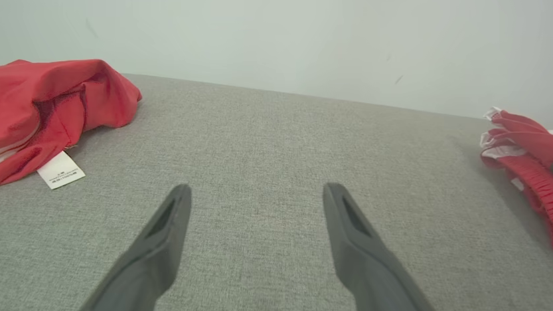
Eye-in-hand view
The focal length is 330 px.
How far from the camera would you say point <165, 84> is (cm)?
Approximately 43.5 cm

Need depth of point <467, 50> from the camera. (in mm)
Approximately 621 mm

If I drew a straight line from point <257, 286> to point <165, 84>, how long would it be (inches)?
Approximately 13.1 in

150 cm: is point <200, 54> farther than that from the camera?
No

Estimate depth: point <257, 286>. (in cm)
Approximately 19.0 cm

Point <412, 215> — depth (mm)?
Approximately 258 mm

